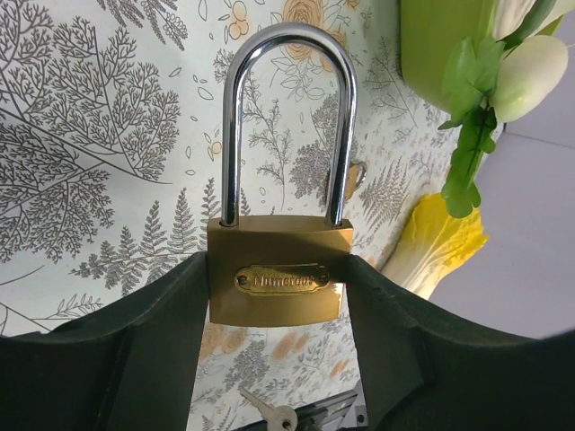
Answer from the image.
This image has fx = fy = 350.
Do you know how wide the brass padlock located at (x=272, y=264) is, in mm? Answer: Best guess: 47 mm.
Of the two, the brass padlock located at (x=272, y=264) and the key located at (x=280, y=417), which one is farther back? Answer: The more distant is the key.
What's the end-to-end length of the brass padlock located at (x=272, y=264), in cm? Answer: About 11 cm.
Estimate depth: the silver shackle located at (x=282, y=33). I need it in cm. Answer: Approximately 11 cm.
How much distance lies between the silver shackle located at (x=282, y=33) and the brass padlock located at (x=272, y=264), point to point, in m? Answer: The distance is about 0.08 m.
